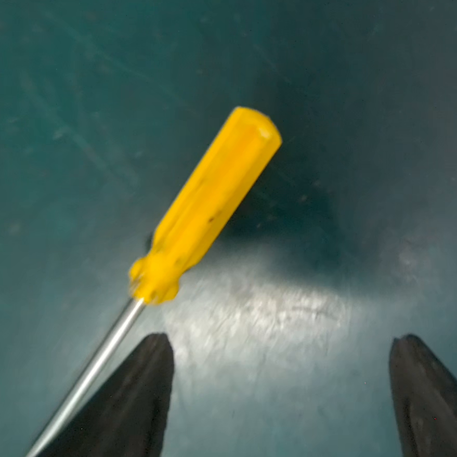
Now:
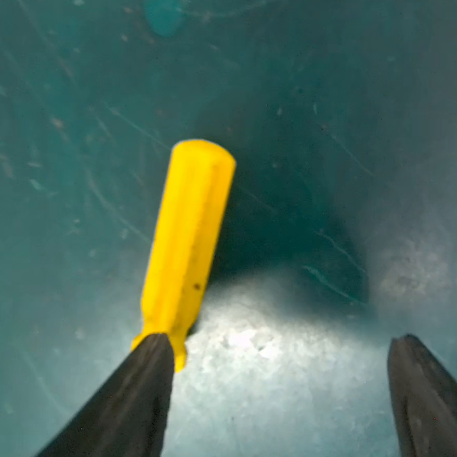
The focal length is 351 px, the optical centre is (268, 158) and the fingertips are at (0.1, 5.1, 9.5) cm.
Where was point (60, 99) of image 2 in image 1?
out of view
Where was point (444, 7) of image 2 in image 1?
out of view
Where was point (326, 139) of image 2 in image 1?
[247, 48]
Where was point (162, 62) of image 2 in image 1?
out of view
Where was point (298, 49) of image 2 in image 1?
out of view
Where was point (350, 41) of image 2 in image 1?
out of view
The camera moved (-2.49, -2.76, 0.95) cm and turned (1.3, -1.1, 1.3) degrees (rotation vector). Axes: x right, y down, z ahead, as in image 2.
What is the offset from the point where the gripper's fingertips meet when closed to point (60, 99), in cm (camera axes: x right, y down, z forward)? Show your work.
Match in image 1: out of view, so can't triangulate
Depth ≈ 11.5 cm
Right of the camera ≈ -6.9 cm
Down from the camera ≈ -1.8 cm
From the fingertips = (right, down, depth) - fingertips = (-6.9, -1.8, 11.5) - (0.1, 5.1, 9.5) = (-7.0, -6.9, 2.0) cm
Between the fingers? no
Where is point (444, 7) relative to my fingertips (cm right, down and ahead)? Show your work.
Match in image 1: out of view, so can't triangulate
Depth ≈ 11.1 cm
Right of the camera ≈ 5.6 cm
Down from the camera ≈ -4.5 cm
From the fingertips = (right, down, depth) - fingertips = (5.6, -4.5, 11.1) - (0.1, 5.1, 9.5) = (5.5, -9.6, 1.6) cm
Between the fingers? no
